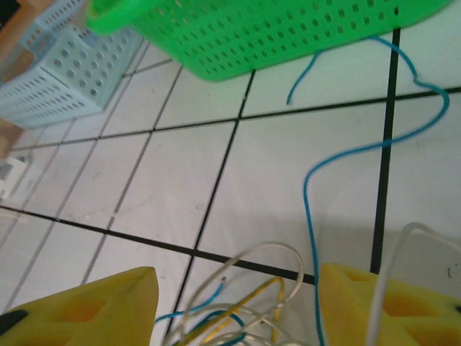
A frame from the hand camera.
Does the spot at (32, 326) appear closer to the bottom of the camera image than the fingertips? Yep.
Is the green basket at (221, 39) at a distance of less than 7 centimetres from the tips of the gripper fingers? Nope.
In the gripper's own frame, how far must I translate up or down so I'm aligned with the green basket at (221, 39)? Up by 7.0 centimetres.
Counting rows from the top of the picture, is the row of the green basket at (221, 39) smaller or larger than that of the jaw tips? Smaller.
